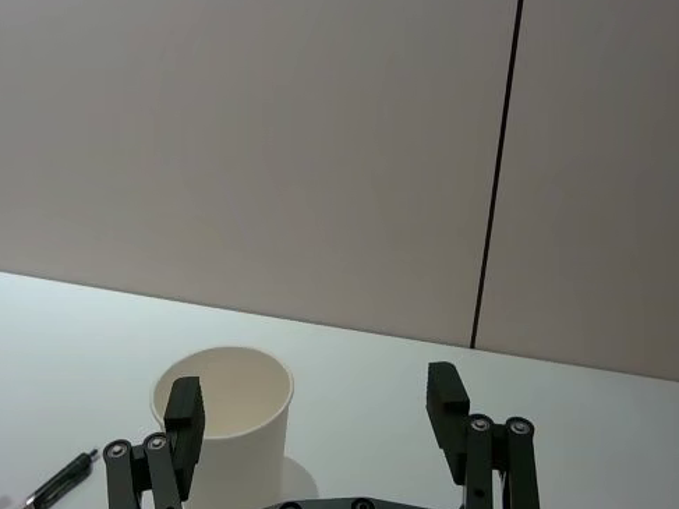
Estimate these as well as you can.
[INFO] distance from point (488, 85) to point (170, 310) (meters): 0.41
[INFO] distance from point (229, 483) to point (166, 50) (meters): 0.39
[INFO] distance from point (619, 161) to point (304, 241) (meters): 0.29
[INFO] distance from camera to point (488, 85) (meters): 0.46
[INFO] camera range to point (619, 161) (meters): 0.46
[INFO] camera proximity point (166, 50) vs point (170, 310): point (166, 50)
